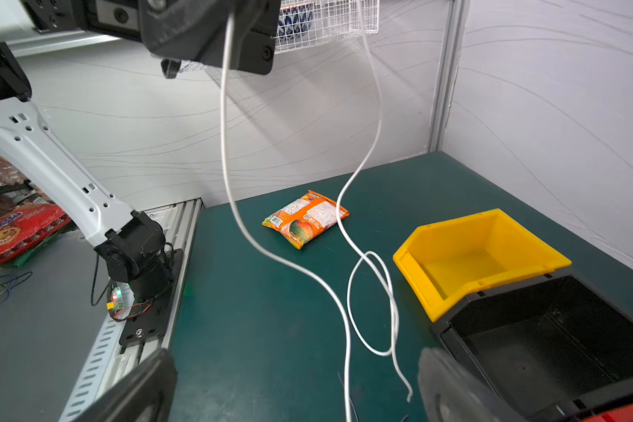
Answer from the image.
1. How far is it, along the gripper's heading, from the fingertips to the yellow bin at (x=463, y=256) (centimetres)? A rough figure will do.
30 centimetres
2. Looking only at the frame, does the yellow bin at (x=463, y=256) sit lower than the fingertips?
No
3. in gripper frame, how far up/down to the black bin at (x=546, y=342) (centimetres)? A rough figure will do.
Down by 19 centimetres
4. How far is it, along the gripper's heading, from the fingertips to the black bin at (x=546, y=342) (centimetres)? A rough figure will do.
17 centimetres
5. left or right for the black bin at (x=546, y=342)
Right
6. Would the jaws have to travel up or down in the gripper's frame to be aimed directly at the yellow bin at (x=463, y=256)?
Down
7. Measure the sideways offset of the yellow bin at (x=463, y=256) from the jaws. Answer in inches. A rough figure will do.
Right by 11 inches
